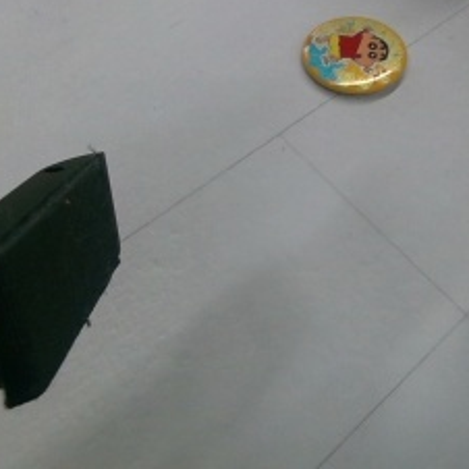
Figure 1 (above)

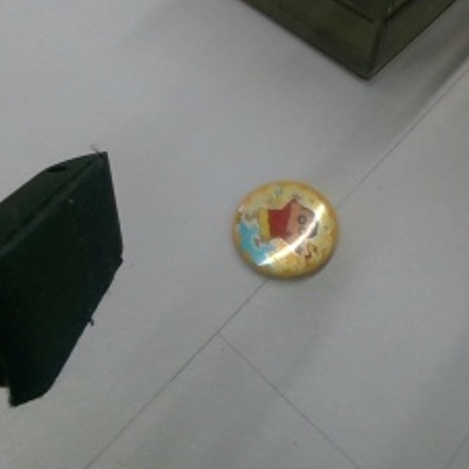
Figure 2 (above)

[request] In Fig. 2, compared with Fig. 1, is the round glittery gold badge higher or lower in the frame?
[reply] lower
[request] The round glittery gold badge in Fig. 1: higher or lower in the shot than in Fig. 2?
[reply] higher
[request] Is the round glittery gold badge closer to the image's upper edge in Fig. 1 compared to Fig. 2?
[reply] yes
